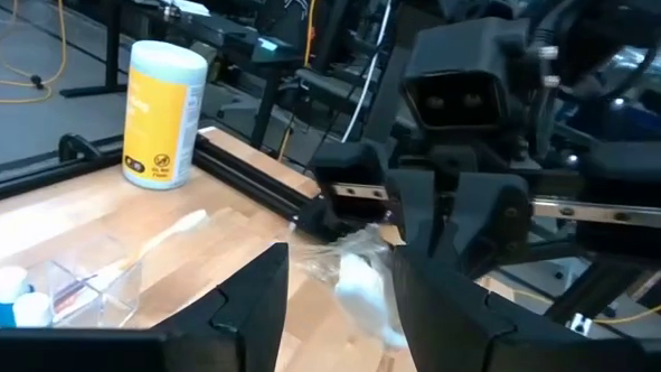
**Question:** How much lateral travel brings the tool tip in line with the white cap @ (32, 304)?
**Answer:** It comes to 0.227 m left.

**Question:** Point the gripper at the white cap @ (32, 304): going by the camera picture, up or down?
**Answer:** In the picture, down.

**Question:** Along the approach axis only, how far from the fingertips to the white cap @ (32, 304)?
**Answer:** 0.140 m ahead.

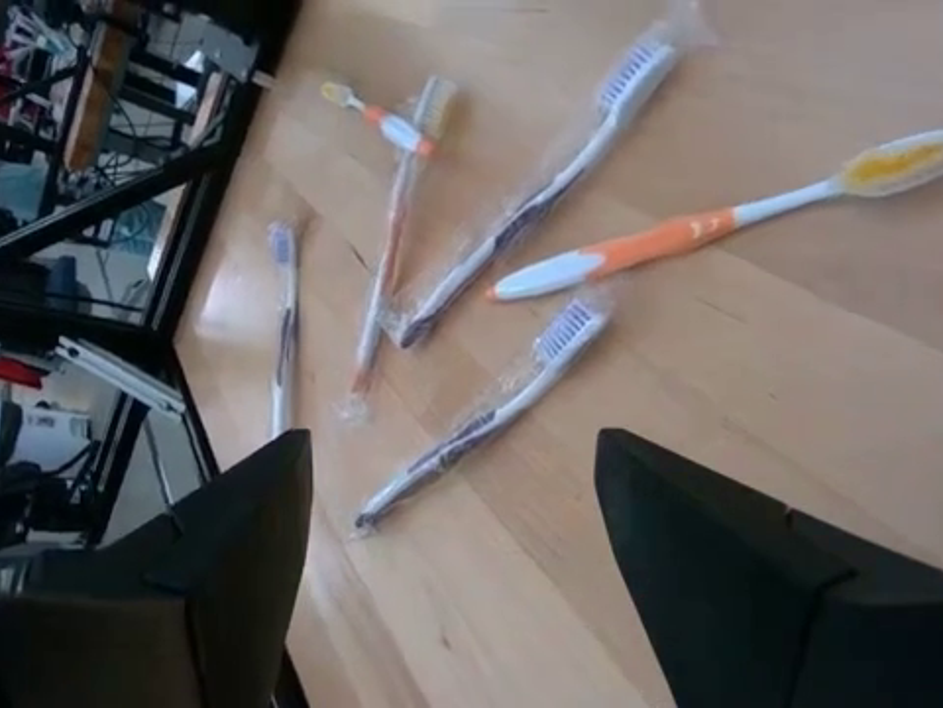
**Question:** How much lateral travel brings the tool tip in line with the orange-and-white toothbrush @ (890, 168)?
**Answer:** It comes to 0.122 m right.

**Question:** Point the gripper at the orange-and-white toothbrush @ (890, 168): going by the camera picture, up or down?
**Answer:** In the picture, up.

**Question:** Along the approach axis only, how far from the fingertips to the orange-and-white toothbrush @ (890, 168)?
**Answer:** 0.083 m ahead.

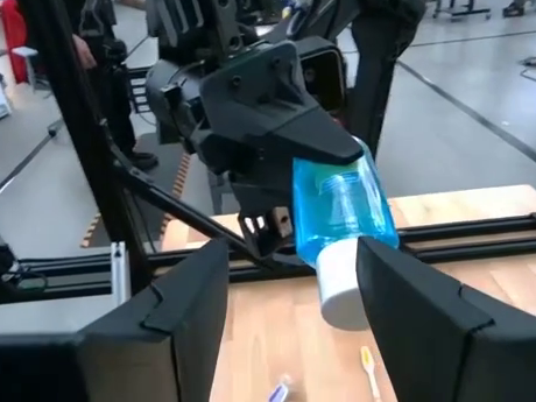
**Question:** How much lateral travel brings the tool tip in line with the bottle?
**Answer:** It comes to 0.018 m right.

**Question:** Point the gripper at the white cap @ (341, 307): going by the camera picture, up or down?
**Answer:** In the picture, down.

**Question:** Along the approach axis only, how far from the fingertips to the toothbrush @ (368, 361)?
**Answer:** 0.279 m ahead.

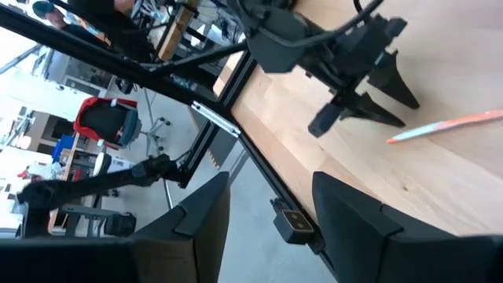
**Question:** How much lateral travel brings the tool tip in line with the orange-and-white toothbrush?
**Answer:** It comes to 0.246 m right.

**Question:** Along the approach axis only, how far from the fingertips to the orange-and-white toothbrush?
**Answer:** 0.168 m ahead.

